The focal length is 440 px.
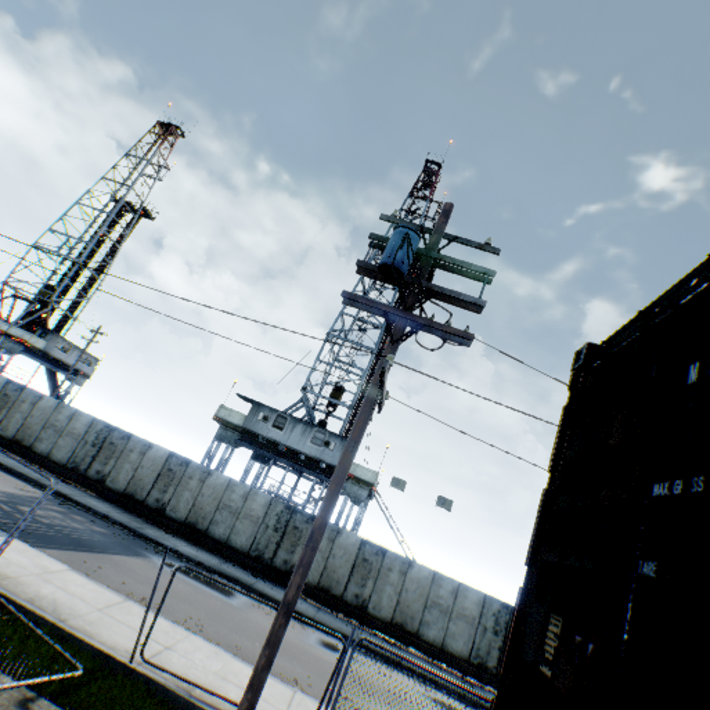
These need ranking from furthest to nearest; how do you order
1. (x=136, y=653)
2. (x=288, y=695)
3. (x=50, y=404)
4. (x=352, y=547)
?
(x=50, y=404), (x=352, y=547), (x=288, y=695), (x=136, y=653)

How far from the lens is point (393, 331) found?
745cm

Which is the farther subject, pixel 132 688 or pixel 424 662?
pixel 424 662

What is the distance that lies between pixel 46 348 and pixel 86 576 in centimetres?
3306

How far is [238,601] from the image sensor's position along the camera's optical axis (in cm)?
1647

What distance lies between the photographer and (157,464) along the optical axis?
23343 mm

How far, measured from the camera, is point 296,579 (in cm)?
616

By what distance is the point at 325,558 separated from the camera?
2150cm

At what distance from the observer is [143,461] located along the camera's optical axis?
23420 mm

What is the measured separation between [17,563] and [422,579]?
16.3 m

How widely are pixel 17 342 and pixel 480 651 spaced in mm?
40126

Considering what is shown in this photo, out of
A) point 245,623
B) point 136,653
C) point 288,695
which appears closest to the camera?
point 136,653

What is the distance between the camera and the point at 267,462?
3749 centimetres

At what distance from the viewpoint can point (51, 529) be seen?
15.1 meters

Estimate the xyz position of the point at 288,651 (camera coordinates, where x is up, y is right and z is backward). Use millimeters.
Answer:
(-9010, -2040, -13714)

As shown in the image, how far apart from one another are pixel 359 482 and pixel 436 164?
29614 millimetres

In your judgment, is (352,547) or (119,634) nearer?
(119,634)

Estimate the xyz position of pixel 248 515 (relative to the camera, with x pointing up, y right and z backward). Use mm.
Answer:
(-7994, -5354, -22289)

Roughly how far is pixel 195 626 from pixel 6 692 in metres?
6.62

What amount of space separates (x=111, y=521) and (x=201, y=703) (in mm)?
13756

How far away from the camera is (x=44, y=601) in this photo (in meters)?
9.49

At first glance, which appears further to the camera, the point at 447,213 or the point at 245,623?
the point at 245,623

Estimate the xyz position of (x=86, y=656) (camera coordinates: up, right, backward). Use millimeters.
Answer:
(-5492, -4909, -8141)
